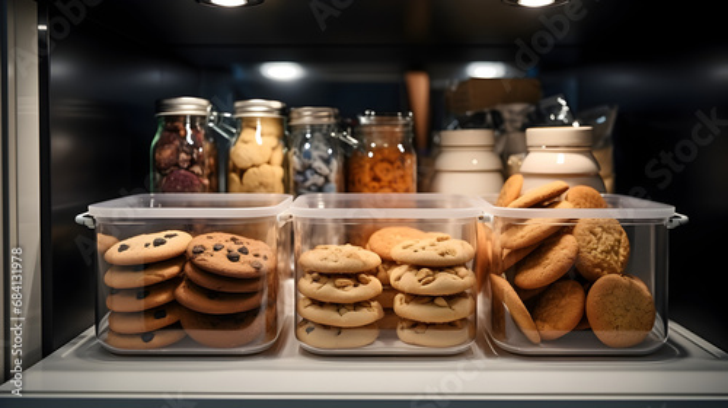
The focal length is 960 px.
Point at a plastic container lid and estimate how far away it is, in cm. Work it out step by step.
Pixel: (558, 136)
Opposite edges: (526, 136), (590, 136)
Span in the image = 590 - 526 = 64 px
Actual span ≈ 6.9 cm
Distance from the camera = focal length * actual span / span in the image = 960 * 6.9 / 64 = 103.5 cm
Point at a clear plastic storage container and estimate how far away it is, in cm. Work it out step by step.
Pixel: (190, 273)
Opposite edges: (98, 279), (289, 265)
Span in the image = sqrt((289 - 98)^2 + (279 - 265)^2) = 192 px
Actual span ≈ 18.1 cm
Distance from the camera = focal length * actual span / span in the image = 960 * 18.1 / 192 = 90.5 cm
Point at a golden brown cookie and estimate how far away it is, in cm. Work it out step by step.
Pixel: (338, 260)
Opposite edges: (299, 260), (380, 260)
Span in the image = 380 - 299 = 81 px
Actual span ≈ 7.6 cm
Distance from the camera = focal length * actual span / span in the image = 960 * 7.6 / 81 = 90.1 cm
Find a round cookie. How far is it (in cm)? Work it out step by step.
Pixel: (216, 299)
Opposite edges: (175, 295), (259, 305)
Span in the image = sqrt((259 - 175)^2 + (305 - 295)^2) = 85 px
Actual span ≈ 7.9 cm
Distance from the camera = focal length * actual span / span in the image = 960 * 7.9 / 85 = 89.2 cm
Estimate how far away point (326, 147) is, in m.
1.112
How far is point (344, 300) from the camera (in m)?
0.882
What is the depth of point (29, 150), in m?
0.895
